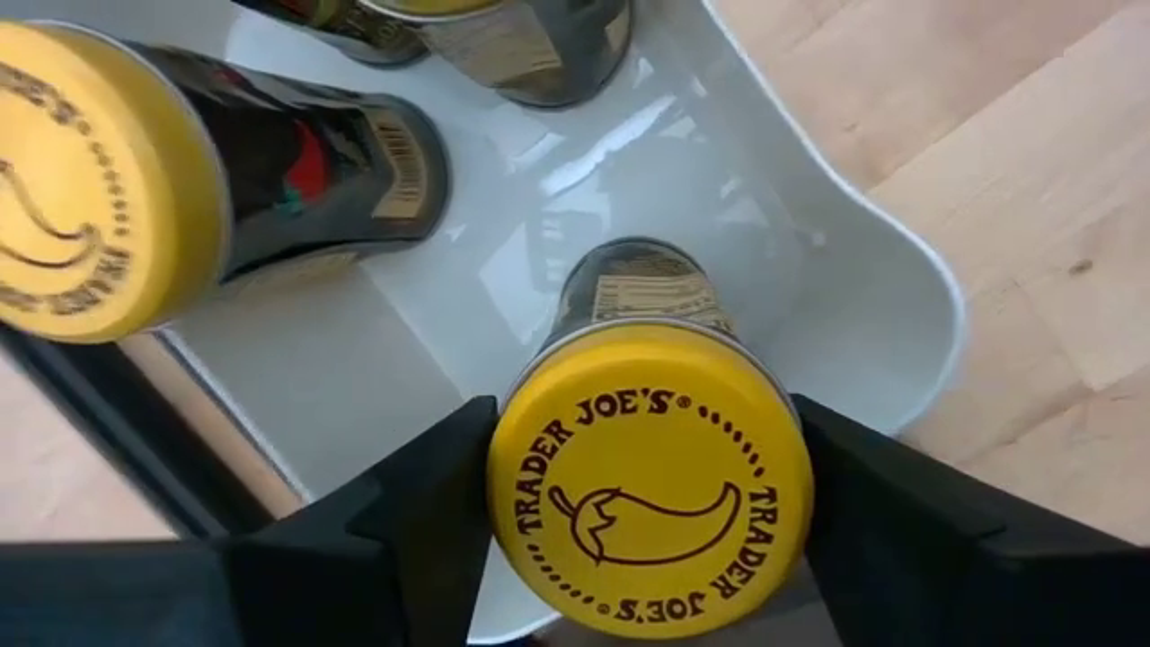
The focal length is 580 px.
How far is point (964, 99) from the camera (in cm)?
16.3
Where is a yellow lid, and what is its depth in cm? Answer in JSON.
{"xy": [647, 486], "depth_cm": 8.3}
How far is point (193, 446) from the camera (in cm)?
22.6
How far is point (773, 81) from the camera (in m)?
0.169
